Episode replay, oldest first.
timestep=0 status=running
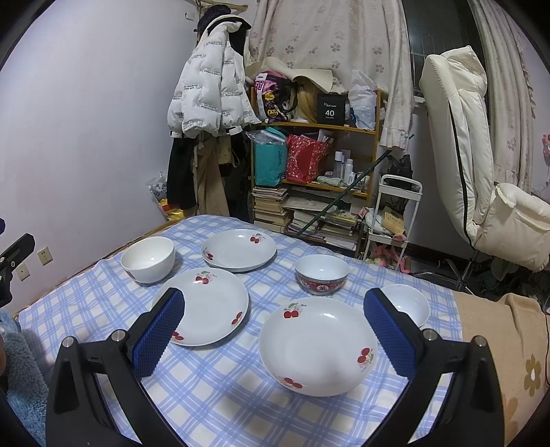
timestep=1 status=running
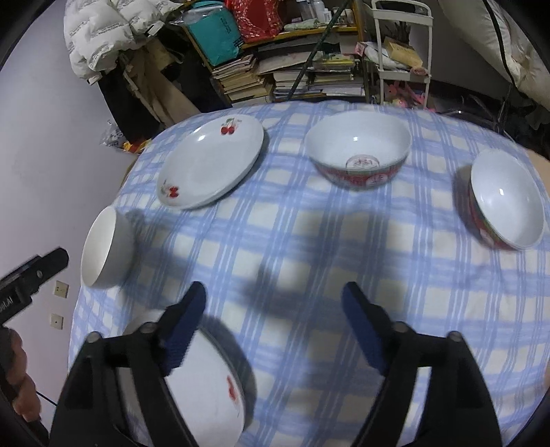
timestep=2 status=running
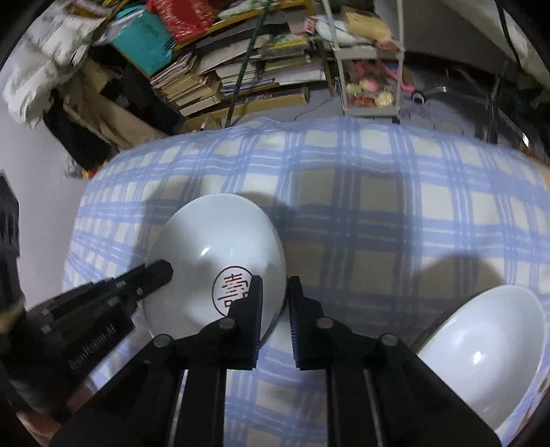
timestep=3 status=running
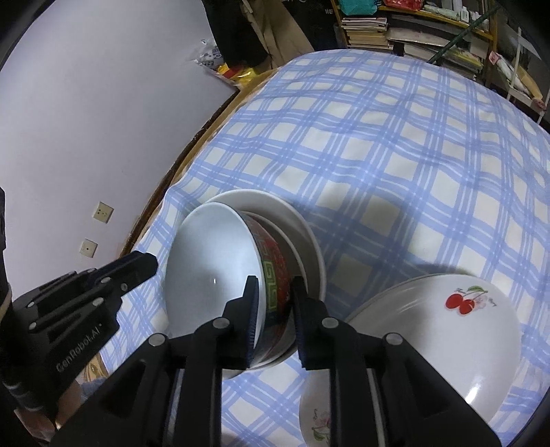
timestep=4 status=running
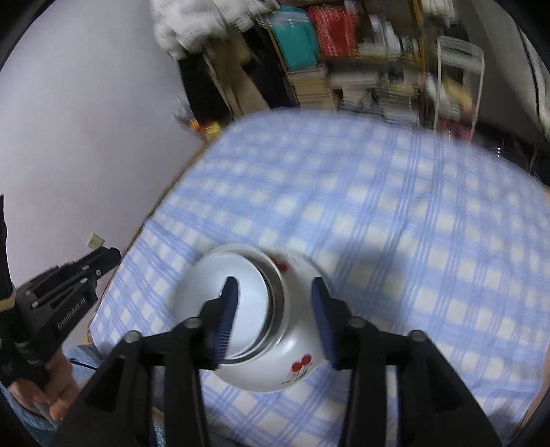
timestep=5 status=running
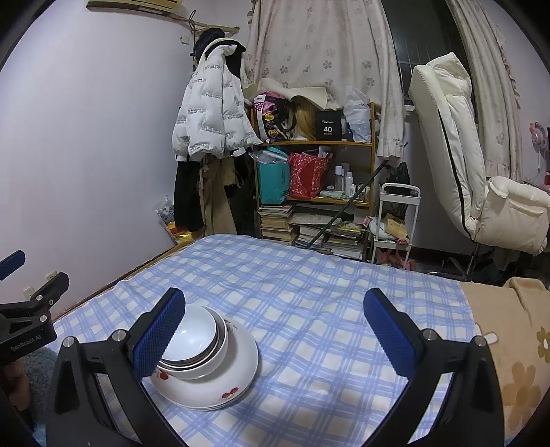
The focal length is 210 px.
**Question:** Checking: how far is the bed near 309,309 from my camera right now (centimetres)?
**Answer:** 40.5

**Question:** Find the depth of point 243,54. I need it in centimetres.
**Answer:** 106.1

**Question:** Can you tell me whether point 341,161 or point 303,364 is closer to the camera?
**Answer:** point 303,364

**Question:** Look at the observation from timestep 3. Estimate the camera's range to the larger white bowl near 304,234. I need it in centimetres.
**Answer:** 13.1

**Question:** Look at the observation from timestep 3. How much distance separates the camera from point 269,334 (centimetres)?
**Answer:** 10.0

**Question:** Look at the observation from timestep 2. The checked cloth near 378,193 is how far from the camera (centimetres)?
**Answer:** 14.3

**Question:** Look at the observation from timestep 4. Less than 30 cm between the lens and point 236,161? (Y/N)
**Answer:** N

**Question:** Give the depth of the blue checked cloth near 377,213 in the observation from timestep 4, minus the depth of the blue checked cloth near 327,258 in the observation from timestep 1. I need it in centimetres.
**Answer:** 8.0

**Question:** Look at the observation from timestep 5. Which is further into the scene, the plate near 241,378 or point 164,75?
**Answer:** point 164,75

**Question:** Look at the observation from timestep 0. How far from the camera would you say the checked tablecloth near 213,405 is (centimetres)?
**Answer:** 20.4

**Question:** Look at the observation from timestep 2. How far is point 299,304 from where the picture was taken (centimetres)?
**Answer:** 9.4

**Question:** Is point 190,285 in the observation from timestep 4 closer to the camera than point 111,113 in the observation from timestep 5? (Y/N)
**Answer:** Y

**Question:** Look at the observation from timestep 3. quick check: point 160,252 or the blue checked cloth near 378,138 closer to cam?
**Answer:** blue checked cloth near 378,138

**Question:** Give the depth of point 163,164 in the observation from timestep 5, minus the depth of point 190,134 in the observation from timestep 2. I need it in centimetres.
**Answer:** 98.7

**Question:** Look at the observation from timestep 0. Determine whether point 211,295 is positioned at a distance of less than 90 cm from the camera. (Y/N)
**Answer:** Y

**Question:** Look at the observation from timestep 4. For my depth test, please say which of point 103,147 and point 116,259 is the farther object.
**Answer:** point 103,147

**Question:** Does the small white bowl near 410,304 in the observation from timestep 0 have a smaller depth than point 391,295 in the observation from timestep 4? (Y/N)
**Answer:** N

